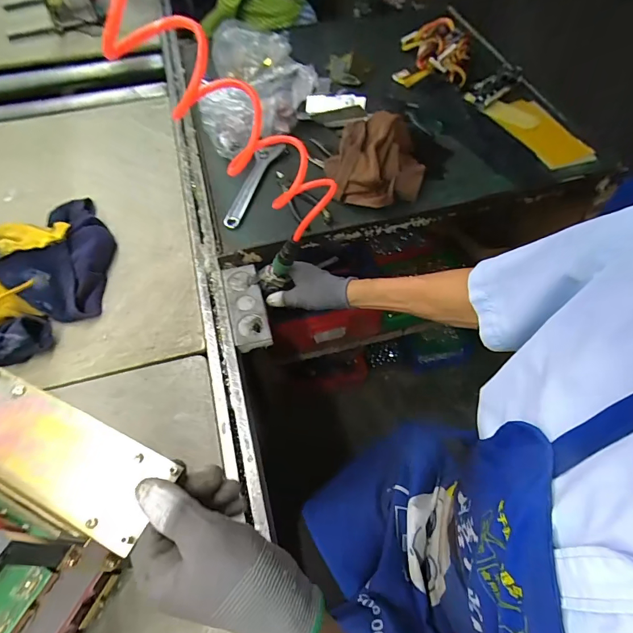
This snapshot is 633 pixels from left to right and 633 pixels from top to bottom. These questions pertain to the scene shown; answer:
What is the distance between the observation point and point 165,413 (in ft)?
1.709

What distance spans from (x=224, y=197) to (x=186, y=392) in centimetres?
38.7

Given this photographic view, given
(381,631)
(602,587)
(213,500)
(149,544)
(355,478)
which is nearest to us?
(602,587)

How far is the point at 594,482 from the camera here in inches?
8.10

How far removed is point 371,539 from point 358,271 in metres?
0.723

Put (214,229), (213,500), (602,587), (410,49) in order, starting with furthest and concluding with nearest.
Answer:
(410,49) → (214,229) → (213,500) → (602,587)

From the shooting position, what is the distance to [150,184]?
0.789m

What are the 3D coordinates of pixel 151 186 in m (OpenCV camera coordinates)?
(-0.323, -0.253, 0.786)

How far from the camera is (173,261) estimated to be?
2.228ft

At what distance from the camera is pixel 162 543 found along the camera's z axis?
0.786 ft

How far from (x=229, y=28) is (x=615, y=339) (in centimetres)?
104.2

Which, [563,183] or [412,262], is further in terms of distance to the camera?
[412,262]

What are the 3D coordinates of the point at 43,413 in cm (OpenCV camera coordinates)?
(-20.4, 7.3, 29.1)

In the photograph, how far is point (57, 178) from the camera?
31.65 inches

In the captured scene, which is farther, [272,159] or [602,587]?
[272,159]

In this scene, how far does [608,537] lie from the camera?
0.185m

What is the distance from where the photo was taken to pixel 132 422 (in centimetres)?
51.2

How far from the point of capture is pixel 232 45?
93.9cm

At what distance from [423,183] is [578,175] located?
0.307 m

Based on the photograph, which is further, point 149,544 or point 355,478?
point 355,478

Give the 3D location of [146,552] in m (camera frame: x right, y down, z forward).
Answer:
(-0.107, 0.149, 0.240)

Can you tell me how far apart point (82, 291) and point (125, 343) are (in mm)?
112

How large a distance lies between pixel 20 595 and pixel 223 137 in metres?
0.756
